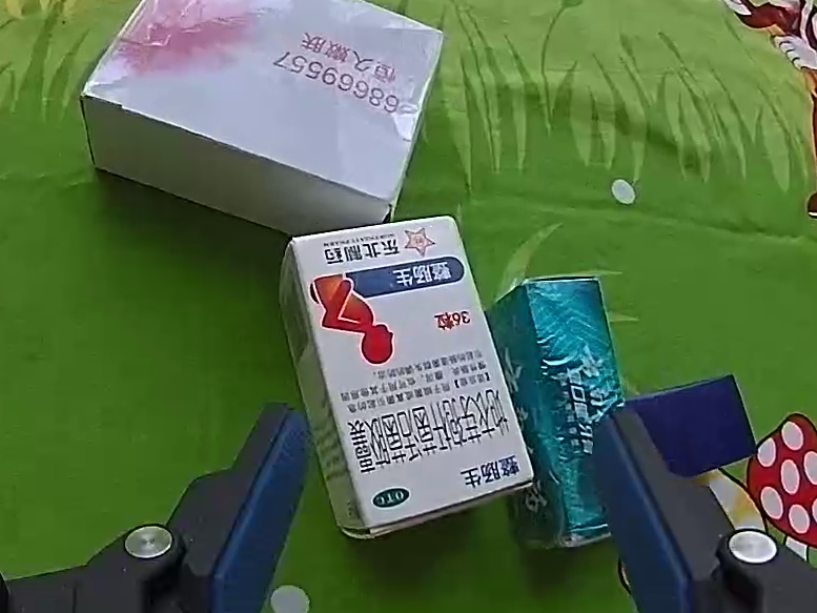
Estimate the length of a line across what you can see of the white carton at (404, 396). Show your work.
Physical size ≈ 6.6 cm
Endpoints: (354, 229), (440, 515)
Size in pixels = √((440 − 354)² + (515 − 229)²) = 299 px
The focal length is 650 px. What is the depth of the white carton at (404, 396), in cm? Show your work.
Depth = focal length × physical size / size in pixels = 650 × 6.6 / 299 = 14.3 cm
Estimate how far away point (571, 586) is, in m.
0.170
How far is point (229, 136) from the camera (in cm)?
15.2
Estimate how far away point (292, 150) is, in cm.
15.6
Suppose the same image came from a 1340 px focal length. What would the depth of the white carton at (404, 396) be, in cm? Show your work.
Depth = focal length × physical size / size in pixels = 1340 × 6.6 / 299 = 29.6 cm
